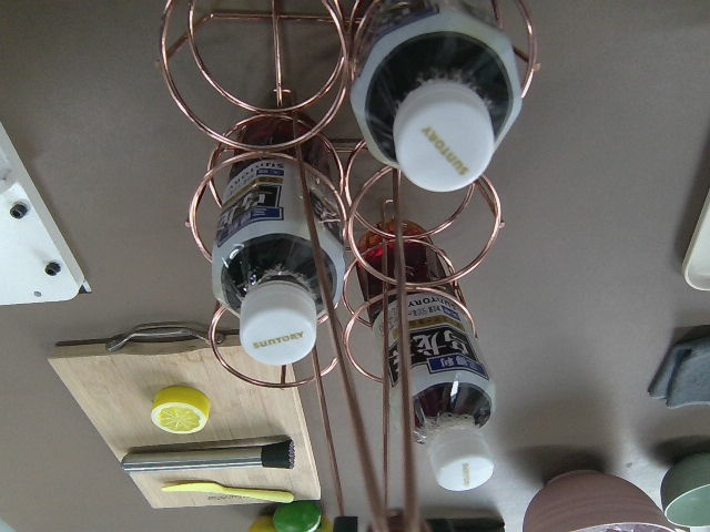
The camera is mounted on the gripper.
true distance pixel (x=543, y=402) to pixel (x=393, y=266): 32.5 centimetres
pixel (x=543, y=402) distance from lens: 60.3 centimetres
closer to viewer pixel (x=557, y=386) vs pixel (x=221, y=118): pixel (x=221, y=118)
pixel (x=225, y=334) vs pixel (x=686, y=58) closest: pixel (x=686, y=58)
